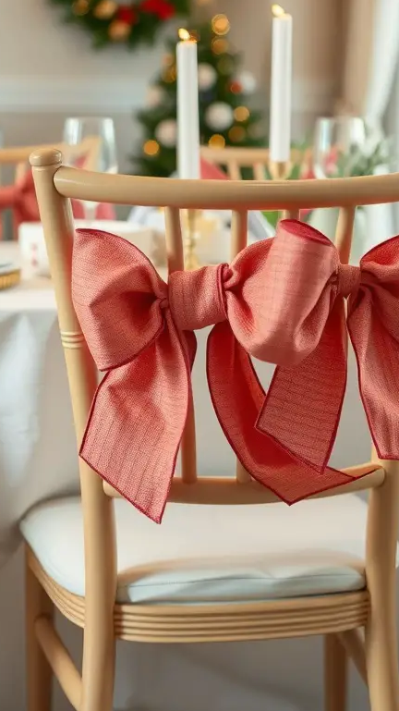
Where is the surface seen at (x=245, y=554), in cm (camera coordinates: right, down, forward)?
(5, 21, 122)

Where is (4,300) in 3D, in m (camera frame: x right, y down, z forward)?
(-0.25, -0.07, 1.43)

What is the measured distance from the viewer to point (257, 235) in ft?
5.66

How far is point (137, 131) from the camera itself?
16.9ft

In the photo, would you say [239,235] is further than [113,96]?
No

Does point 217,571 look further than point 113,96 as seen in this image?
No

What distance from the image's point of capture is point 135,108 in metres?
5.12

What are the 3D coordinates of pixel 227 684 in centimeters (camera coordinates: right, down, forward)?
(4, 48, 167)

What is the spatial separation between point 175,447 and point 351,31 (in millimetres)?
3710

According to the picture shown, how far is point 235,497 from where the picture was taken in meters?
1.15

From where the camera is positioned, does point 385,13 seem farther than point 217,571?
Yes

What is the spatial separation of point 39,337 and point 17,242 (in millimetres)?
917

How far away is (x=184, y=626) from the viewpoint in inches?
46.3

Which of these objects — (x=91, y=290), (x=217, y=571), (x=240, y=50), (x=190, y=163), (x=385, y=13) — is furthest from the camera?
(x=240, y=50)

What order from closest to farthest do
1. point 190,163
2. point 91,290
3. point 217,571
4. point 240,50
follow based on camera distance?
point 91,290 → point 217,571 → point 190,163 → point 240,50

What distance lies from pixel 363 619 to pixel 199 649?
486mm

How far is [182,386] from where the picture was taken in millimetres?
1037

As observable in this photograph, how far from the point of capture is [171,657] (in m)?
1.64

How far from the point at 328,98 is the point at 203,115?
61cm

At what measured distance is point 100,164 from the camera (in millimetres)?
1795

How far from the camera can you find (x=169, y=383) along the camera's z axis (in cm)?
105

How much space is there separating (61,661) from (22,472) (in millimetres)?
228

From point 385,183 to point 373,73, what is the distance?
11.3ft
